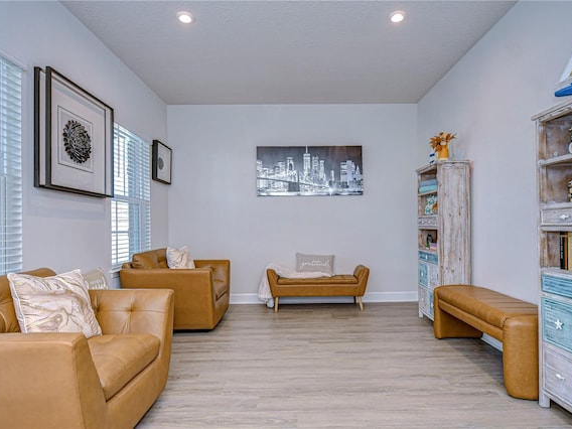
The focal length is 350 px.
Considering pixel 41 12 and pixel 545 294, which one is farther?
pixel 41 12

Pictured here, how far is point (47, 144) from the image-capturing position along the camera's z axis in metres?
2.52

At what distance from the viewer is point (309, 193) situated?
16.6 ft

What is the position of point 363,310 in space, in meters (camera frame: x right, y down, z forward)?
(1.02, 1.27, 4.54)

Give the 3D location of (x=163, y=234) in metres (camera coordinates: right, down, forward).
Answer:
(-1.72, 0.28, 4.95)

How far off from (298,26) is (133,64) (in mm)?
1951

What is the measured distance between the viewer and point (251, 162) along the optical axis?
5.13m

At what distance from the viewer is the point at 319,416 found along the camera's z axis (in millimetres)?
2102

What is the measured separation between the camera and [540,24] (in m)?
2.53

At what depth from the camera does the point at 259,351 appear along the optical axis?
125 inches

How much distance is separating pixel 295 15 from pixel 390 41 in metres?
1.01

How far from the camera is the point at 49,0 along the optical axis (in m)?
2.65

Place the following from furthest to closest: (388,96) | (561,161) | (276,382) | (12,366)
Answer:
(388,96), (276,382), (561,161), (12,366)

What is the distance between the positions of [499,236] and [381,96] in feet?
8.46

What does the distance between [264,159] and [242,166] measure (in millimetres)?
348

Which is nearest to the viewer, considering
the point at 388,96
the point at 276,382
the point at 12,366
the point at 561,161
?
the point at 12,366

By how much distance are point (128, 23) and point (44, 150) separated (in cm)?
136

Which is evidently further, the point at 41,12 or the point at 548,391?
the point at 41,12

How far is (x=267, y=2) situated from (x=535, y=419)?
133 inches

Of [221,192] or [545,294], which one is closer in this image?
[545,294]

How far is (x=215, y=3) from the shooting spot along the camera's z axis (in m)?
2.74

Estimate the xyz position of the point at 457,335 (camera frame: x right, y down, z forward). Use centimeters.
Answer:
(168, 119, 334)

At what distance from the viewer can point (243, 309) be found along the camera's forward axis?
4.73 meters
